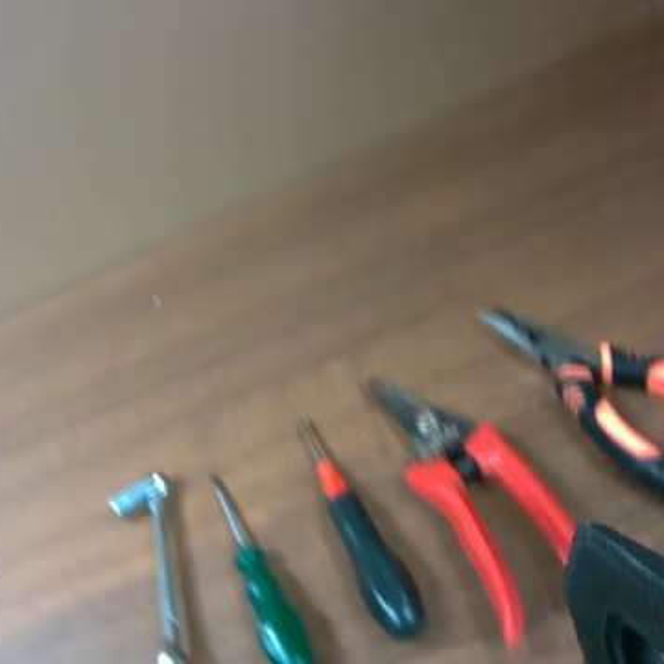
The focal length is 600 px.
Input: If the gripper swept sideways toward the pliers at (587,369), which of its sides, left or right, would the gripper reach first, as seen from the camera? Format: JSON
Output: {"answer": "left"}
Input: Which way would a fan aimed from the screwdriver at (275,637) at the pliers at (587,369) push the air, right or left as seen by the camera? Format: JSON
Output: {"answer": "right"}
